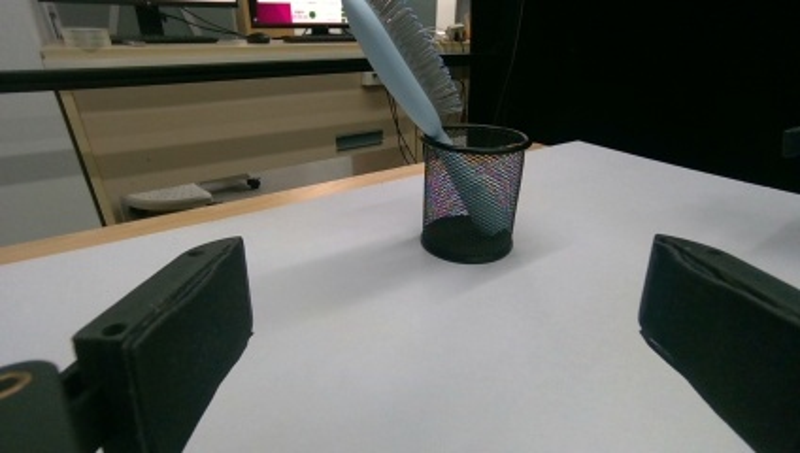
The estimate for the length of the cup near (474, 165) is 0.13 m.
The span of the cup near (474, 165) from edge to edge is 0.08 m.
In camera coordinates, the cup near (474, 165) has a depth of 0.31 m.
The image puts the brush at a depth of 0.27 m.
